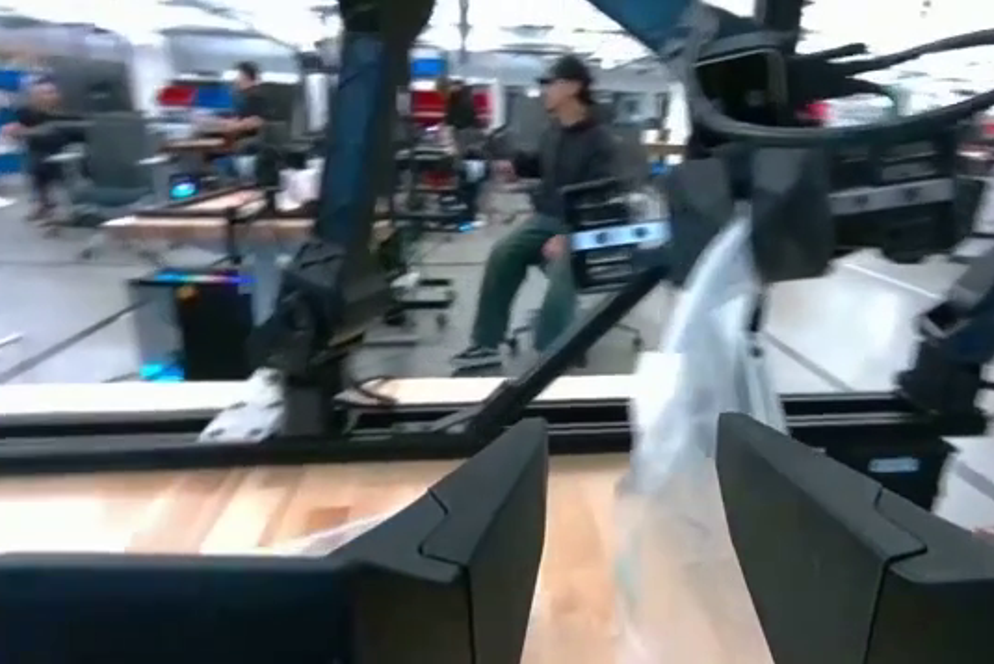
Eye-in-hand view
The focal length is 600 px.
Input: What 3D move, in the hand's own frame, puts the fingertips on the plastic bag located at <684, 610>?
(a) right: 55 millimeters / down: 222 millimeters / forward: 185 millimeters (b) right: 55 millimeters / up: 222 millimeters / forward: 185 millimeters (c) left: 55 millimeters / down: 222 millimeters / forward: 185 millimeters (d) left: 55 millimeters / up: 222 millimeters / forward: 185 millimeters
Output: a
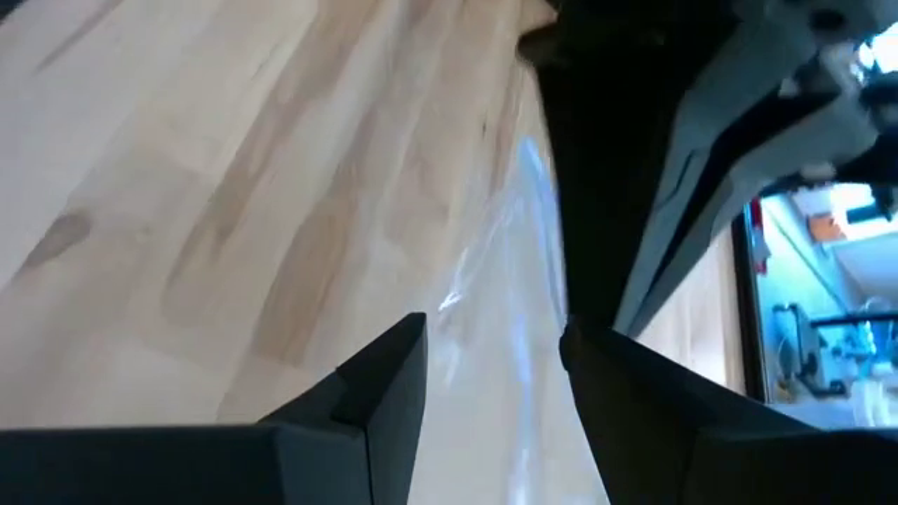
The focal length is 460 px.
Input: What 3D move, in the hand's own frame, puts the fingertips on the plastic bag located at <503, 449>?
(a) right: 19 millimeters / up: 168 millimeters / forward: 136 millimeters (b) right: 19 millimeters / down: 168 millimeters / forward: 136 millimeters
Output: b
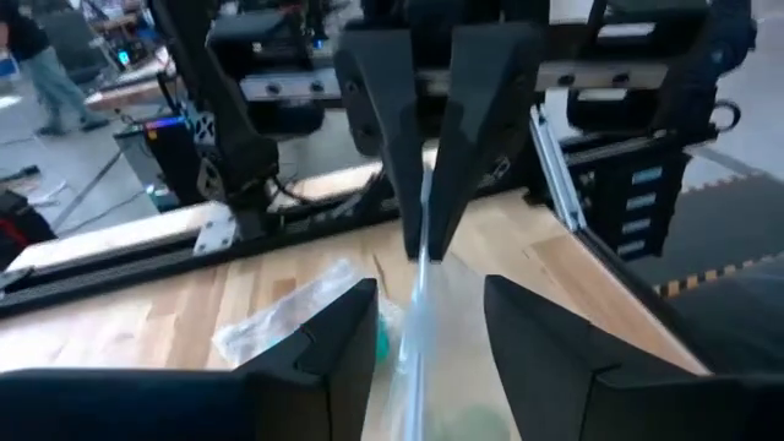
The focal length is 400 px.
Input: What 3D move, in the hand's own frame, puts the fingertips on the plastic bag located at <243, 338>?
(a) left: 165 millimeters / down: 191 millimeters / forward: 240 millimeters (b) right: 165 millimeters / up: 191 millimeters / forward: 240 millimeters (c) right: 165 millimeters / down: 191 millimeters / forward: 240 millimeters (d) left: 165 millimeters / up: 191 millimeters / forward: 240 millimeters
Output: a
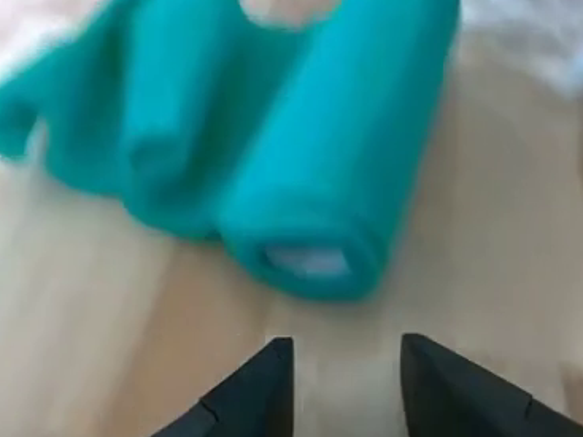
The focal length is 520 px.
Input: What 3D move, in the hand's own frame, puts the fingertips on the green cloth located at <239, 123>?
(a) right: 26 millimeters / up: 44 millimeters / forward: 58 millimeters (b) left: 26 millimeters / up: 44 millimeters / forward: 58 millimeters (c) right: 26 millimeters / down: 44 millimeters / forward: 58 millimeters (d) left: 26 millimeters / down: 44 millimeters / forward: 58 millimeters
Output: b
